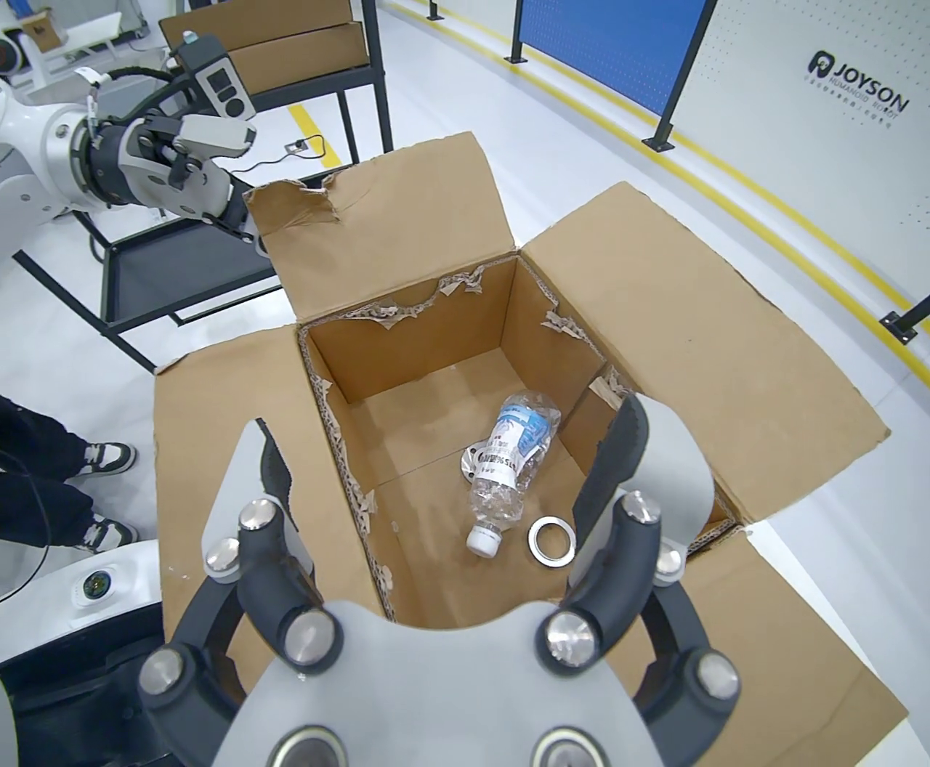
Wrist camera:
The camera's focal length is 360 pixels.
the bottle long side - 7.1 inches
